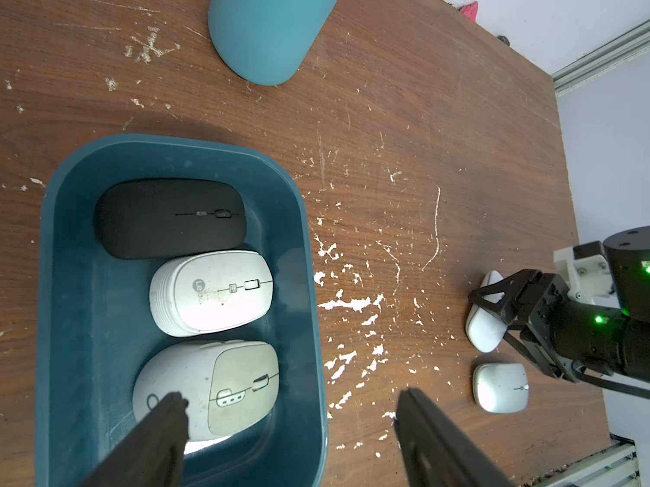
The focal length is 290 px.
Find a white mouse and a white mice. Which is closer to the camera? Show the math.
White mouse: at (210, 291), depth ≈ 21.4 cm
White mice: at (502, 389), depth ≈ 37.1 cm
Compare the depths: 21.4 < 37.1
Closer: white mouse
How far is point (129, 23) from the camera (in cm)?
25.3
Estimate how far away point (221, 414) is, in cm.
19.9
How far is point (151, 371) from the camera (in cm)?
20.3
